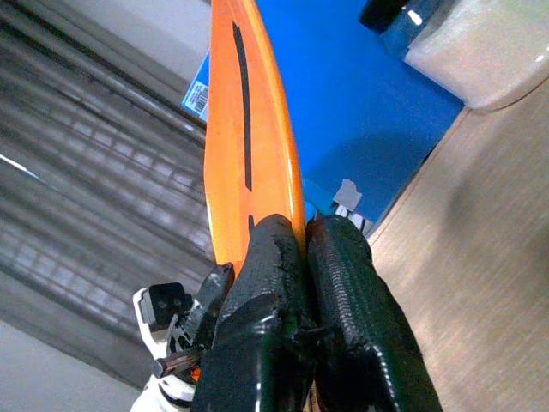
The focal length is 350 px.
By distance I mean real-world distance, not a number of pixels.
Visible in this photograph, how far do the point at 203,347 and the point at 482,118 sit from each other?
34.9 cm

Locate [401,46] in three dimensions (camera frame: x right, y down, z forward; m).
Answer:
(0.125, -0.152, 0.339)

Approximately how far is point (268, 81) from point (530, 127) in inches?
11.05

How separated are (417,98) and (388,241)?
0.558 feet

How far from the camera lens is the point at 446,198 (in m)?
0.333

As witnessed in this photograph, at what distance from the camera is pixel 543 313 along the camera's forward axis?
183 mm

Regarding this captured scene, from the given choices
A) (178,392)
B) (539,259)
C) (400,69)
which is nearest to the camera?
(539,259)

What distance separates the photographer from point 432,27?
303 mm

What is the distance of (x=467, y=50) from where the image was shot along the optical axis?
11.78 inches

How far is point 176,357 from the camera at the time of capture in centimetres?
27.7

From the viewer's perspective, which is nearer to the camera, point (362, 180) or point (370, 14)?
point (370, 14)

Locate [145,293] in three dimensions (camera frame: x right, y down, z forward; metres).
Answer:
(-0.129, 0.092, 0.348)

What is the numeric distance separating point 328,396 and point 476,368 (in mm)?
184

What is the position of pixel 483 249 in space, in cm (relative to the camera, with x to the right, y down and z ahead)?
(15.0, 3.4, 24.8)

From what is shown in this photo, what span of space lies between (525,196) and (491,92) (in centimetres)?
12.4

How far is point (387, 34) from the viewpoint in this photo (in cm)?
33.3

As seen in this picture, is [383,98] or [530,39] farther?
[383,98]

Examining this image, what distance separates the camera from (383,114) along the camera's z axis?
413mm

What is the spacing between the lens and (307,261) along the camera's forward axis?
80mm

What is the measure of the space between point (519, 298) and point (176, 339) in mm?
253

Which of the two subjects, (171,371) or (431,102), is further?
(431,102)

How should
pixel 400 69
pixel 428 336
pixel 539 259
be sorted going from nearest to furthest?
pixel 539 259 < pixel 428 336 < pixel 400 69

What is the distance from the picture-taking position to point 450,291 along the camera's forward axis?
0.834ft
